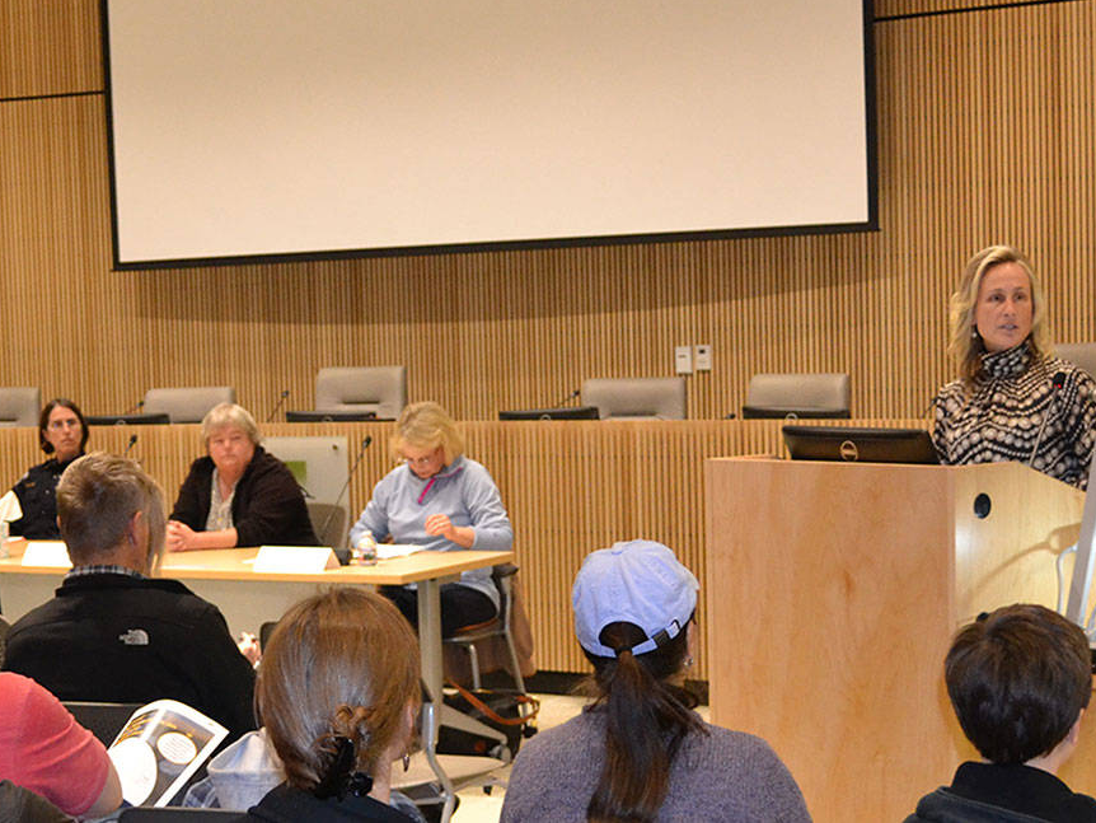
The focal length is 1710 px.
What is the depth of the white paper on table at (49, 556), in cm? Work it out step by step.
Edges: (20, 561), (72, 565)
Actual span: about 19.0 cm
Span in pixels = sqrt((72 - 20)^2 + (565 - 561)^2) = 52 px
Distance = focal length * actual span / span in pixels = 1710 * 19.0 / 52 = 624.8 cm
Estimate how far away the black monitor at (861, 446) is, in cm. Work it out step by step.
Edges: (784, 442), (936, 447)
Actual span: about 32.8 cm
Span in pixels = sqrt((936 - 784)^2 + (447 - 442)^2) = 152 px
Distance = focal length * actual span / span in pixels = 1710 * 32.8 / 152 = 369.0 cm
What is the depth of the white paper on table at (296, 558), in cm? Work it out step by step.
Edges: (252, 561), (339, 563)
Actual span: about 29.3 cm
Span in pixels = sqrt((339 - 252)^2 + (563 - 561)^2) = 87 px
Distance = focal length * actual span / span in pixels = 1710 * 29.3 / 87 = 575.9 cm
